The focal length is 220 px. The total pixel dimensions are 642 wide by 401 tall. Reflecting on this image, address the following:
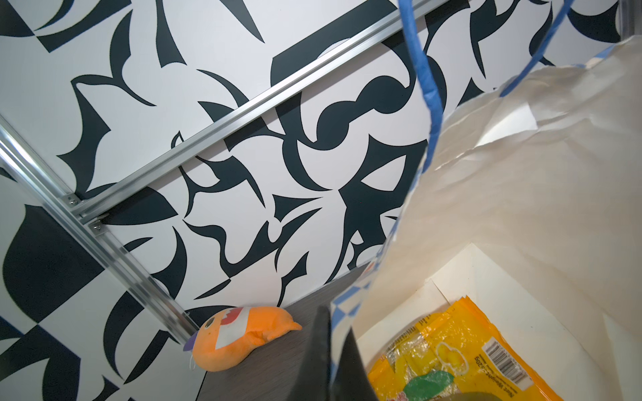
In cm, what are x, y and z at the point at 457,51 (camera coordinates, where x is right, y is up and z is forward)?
(27.1, 27.8, 47.3)

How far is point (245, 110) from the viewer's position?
1.389ft

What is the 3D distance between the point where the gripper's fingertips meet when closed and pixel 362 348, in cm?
25.9

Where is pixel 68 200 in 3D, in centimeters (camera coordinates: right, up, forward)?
(-51.2, -1.6, 43.8)

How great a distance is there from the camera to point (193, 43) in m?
0.404

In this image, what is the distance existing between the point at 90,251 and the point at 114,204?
0.361 feet

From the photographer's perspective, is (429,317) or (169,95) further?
(169,95)

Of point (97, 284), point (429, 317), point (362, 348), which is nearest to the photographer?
point (429, 317)

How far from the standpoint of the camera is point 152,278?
0.520 m

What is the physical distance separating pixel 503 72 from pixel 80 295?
3.132 feet

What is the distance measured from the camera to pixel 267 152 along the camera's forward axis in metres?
0.480

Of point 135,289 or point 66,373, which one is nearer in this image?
point 66,373

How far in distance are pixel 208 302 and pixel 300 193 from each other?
0.349 meters

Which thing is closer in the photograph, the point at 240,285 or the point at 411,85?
the point at 411,85

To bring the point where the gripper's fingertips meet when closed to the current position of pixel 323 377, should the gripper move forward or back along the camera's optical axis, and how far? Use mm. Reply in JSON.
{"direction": "back", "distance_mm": 34}

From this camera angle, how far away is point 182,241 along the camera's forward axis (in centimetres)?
50.6

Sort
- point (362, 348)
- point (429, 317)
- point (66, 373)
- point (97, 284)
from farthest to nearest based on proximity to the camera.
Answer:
point (97, 284)
point (66, 373)
point (362, 348)
point (429, 317)

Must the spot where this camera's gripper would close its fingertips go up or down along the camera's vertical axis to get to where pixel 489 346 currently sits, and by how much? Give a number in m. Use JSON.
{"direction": "down", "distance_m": 0.112}

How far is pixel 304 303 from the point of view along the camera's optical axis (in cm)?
52.3

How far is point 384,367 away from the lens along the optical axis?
257 millimetres

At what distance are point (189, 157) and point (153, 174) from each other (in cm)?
7.8

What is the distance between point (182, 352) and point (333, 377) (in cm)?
66.6

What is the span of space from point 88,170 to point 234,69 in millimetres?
348

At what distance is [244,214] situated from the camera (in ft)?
1.672

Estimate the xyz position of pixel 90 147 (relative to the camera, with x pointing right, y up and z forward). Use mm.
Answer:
(-462, 80, 430)

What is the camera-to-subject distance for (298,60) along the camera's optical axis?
0.437 metres

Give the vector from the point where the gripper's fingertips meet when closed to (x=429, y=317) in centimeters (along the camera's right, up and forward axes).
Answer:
(12.6, -9.7, 18.6)
